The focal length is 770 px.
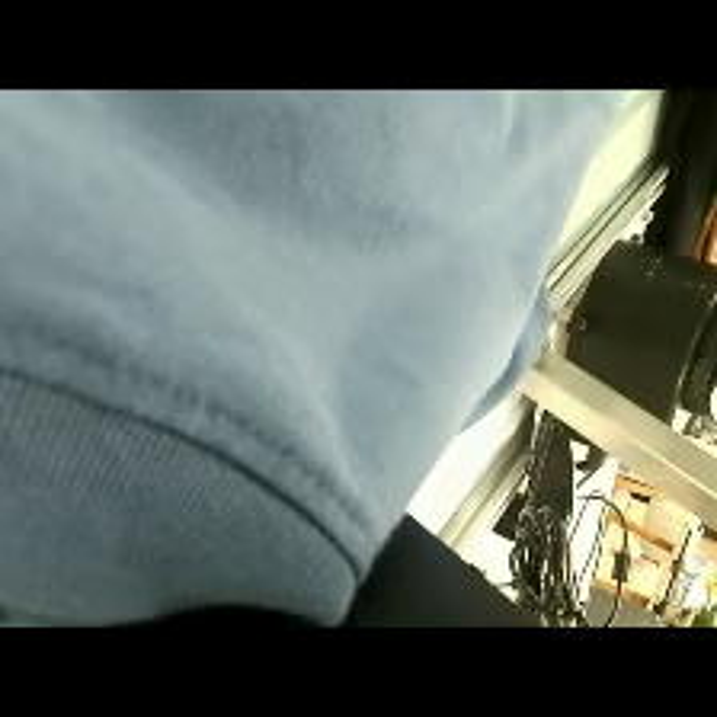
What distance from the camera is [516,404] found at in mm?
493

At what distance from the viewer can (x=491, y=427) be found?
47.0cm

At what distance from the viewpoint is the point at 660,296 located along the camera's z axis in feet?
1.489

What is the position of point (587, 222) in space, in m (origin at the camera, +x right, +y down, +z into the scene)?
(0.160, -0.094, 0.486)

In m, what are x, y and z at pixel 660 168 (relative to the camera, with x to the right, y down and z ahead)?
(0.242, -0.151, 0.569)

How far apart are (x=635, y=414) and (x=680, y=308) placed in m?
0.071

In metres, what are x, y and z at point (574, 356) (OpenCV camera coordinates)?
(0.149, -0.009, 0.478)

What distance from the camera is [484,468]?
0.491 m

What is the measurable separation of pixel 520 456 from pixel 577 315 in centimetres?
11.5

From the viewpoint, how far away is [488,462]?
49.0 centimetres

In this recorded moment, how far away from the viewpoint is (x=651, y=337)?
449 millimetres

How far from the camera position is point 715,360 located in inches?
17.11

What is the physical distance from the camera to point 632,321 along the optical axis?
1.502 ft

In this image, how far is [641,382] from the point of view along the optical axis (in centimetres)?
44.8

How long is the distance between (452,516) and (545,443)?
0.083 m
